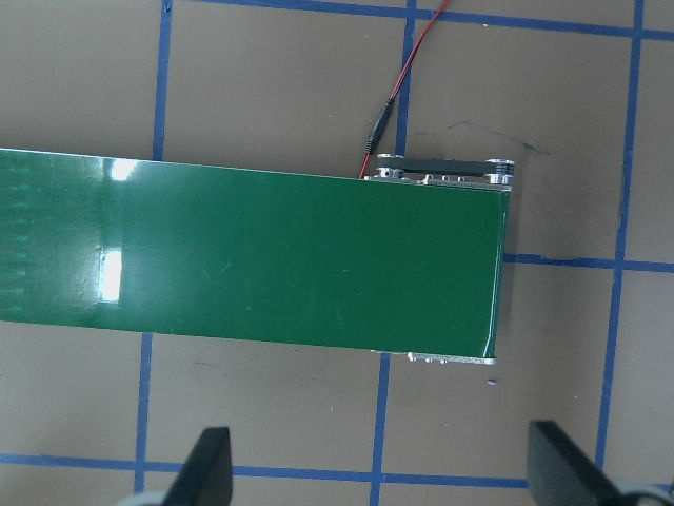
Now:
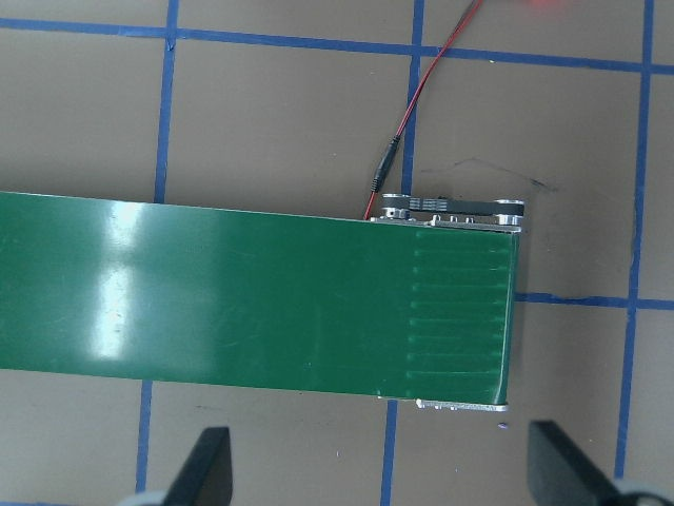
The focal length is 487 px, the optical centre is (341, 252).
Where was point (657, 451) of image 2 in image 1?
[640, 408]
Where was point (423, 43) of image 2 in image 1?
[418, 6]
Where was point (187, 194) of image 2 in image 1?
[185, 155]
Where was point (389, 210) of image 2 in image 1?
[383, 170]
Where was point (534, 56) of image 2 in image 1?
[527, 20]
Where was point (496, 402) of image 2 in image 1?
[485, 355]
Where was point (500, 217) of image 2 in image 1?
[491, 177]
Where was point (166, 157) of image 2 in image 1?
[164, 118]
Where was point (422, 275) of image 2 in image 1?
[415, 233]
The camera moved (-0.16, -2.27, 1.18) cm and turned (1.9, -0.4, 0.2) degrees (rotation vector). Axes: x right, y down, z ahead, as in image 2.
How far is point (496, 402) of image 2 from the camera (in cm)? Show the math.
Same point in image 1: (485, 355)
Lens distortion: small
Corrected for the turn = (485, 355) rotated by (-1.9, 0.4, -0.2) degrees = (490, 372)
Disparity in y = 372 − 402 = -30 px
Pixels from centre = 372 − 252 = 120 px
Depth = (focal length × move down − pixels from centre × move ahead) / disparity = (487 × (-2.27) − 120 × 1.18) / (-30) = (-1105.49 − 141.6) / (-30) = -1247.09 / (-30) = 41.6 cm
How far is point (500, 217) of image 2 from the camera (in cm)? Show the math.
Same point in image 1: (491, 177)
Lens distortion: small
Corrected for the turn = (491, 177) rotated by (-1.9, 0.4, -0.2) degrees = (494, 193)
Disparity in y = 193 − 217 = -24 px
Pixels from centre = 193 − 252 = -59 px
Depth = (focal length × move down − pixels from centre × move ahead) / disparity = (487 × (-2.27) − (-59) × 1.18) / (-24) = (-1105.49 − (-69.62)) / (-24) = -1035.87 / (-24) = 43.2 cm
